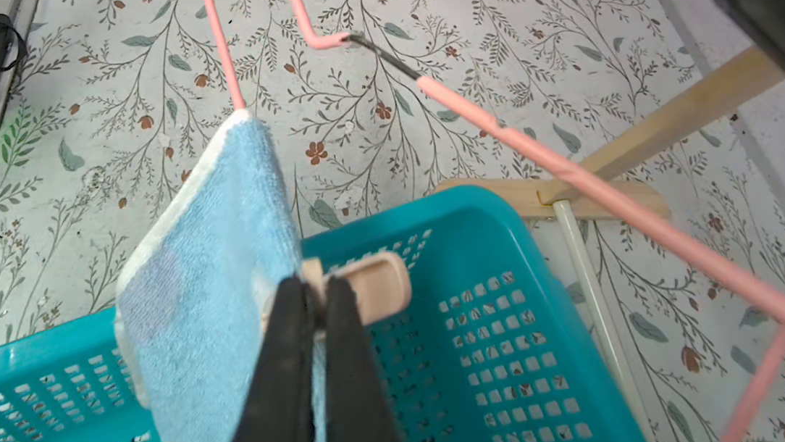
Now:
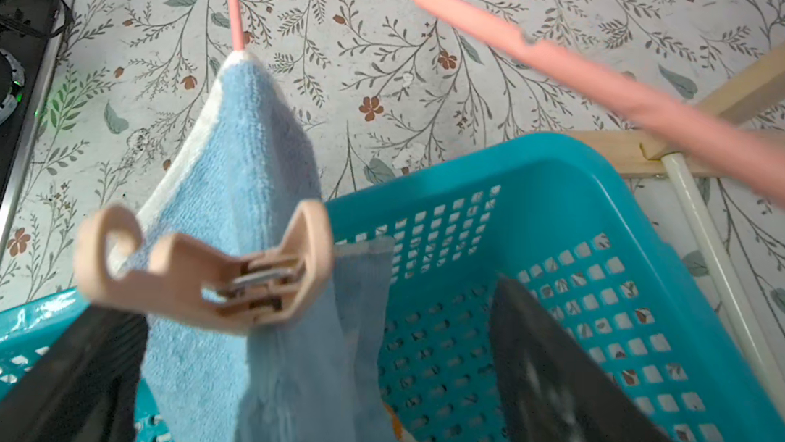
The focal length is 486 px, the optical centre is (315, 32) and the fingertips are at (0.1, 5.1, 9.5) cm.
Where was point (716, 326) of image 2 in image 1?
[591, 345]
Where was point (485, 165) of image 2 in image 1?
[420, 212]
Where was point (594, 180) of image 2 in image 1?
[504, 225]
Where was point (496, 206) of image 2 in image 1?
[426, 247]
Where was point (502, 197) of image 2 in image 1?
[432, 239]
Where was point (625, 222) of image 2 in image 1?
[526, 261]
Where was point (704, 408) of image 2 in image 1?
[579, 410]
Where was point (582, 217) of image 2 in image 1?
[494, 256]
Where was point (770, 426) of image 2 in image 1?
[627, 425]
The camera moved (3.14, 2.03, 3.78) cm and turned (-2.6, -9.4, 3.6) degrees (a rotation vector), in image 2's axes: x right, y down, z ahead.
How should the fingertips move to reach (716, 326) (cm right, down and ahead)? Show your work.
Match in image 1: (591, 345)
Lens distortion: small
With the camera's turn undone = (591, 345) rotated by (2.6, 9.4, -3.6) degrees = (719, 328)
Disparity in x = 719 - 716 = 3 px, too small to triangulate
Depth ≈ 20.5 cm
Right of the camera ≈ 17.0 cm
Down from the camera ≈ 11.6 cm
From the fingertips = (right, down, depth) - fingertips = (17.0, 11.6, 20.5) - (0.1, 5.1, 9.5) = (16.9, 6.5, 11.0) cm
If I closed now, would that point be between the fingertips? no
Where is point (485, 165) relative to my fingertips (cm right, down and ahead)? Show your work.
Match in image 1: (420, 212)
Lens distortion: small
With the camera's turn undone = (420, 212) rotated by (2.6, 9.4, -3.6) degrees = (516, 186)
Disparity in x = 516 - 485 = 31 px
Pixels from centre = 516 - 315 = 201 px
Depth = (focal length × move right - pixels from centre × move ahead) / disparity = (486 × 3.14 - 201 × 3.78) / 31 = (1526.04 - 759.78) / 31 = 766.26 / 31 = 24.7 cm
Right of the camera ≈ 8.7 cm
Down from the camera ≈ 6.3 cm
From the fingertips = (right, down, depth) - fingertips = (8.7, 6.3, 24.7) - (0.1, 5.1, 9.5) = (8.6, 1.2, 15.2) cm
If I closed now, would that point be between the fingertips? no
